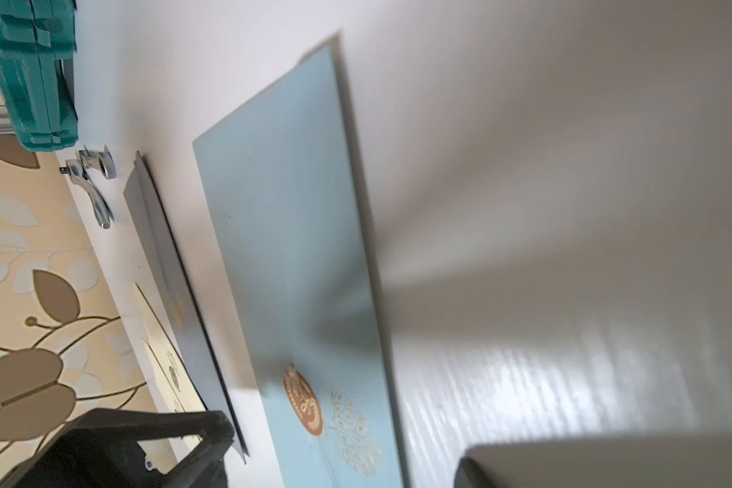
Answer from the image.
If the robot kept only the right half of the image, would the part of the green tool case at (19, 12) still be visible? no
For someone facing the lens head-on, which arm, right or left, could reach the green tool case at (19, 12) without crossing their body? right
